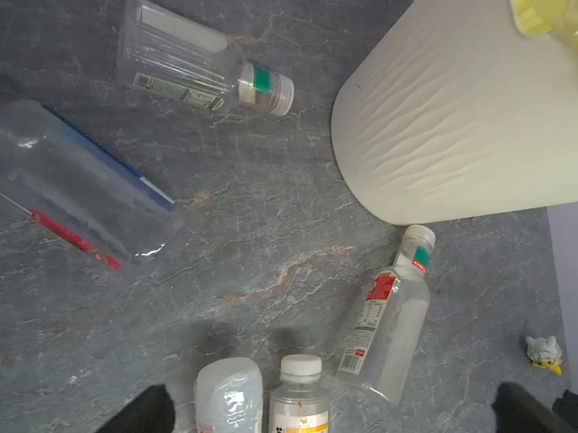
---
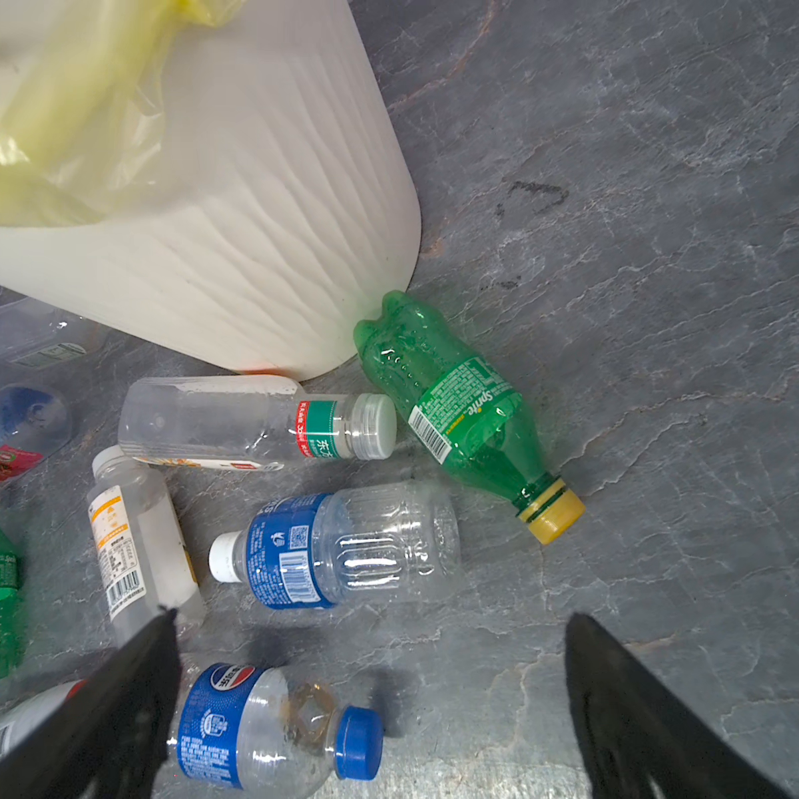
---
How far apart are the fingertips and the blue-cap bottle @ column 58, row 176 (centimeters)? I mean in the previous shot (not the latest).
23.6
